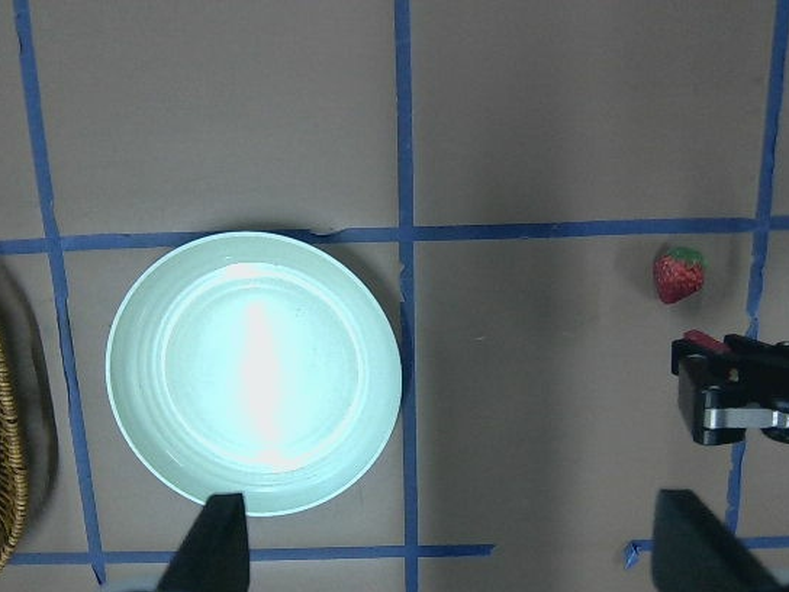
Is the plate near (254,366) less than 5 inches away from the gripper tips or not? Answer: no
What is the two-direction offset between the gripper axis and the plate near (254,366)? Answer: 4.7 inches to the left, 1.5 inches down
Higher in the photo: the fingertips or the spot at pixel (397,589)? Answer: the fingertips
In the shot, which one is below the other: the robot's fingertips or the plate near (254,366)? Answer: the robot's fingertips
